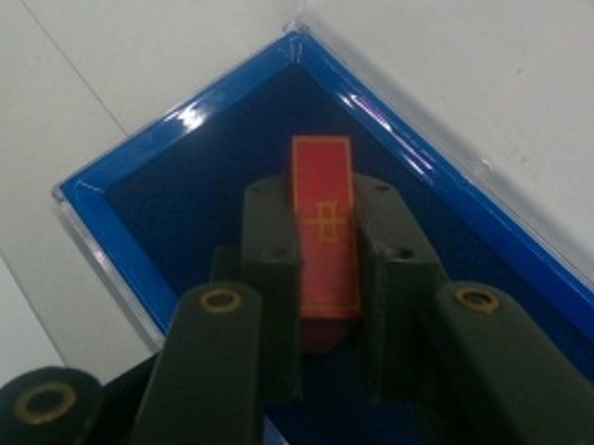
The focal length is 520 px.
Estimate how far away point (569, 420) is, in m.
0.050
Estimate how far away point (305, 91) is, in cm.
14.5
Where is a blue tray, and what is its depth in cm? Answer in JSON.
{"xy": [153, 201], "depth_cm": 13.2}
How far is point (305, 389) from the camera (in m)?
0.109
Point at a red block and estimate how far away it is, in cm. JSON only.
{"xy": [321, 153], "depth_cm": 9.6}
